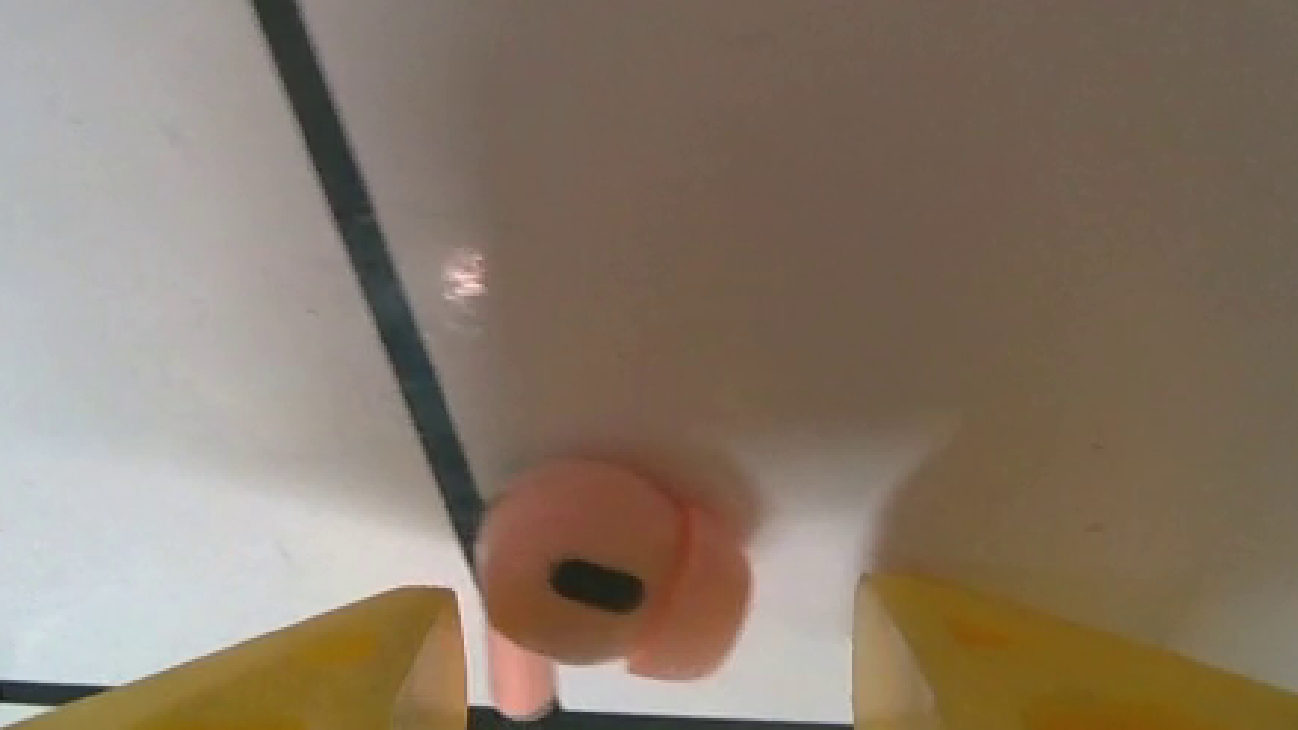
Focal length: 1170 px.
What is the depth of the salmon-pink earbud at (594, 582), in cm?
9.3
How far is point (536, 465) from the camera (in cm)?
9.8
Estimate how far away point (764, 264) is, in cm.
8.3
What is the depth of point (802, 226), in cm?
8.1
